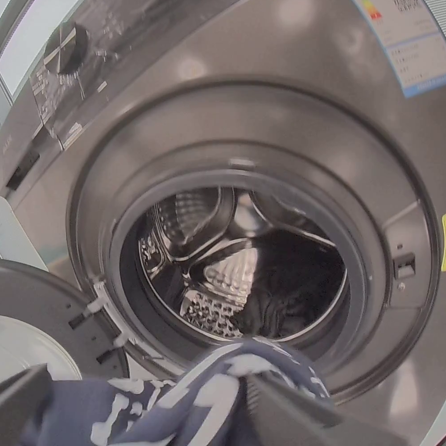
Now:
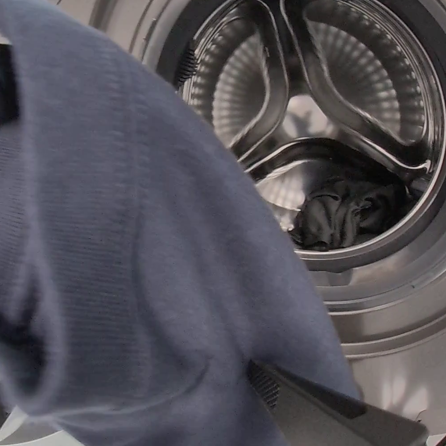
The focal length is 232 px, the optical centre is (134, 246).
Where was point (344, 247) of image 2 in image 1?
[269, 338]
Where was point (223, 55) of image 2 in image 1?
hidden
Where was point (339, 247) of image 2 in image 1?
[266, 337]
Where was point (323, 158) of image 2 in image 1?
[267, 247]
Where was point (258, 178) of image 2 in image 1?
[216, 260]
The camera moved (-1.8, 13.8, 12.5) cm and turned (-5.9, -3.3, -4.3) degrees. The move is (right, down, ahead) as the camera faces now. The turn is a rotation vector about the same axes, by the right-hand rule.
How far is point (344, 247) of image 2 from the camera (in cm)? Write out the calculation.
Same point in image 1: (269, 338)
Lens distortion: too large to triangulate
Estimated depth ~ 21.4 cm
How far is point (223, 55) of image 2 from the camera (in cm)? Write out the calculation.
Same point in image 1: hidden, so can't triangulate
Estimated depth ~ 35.2 cm
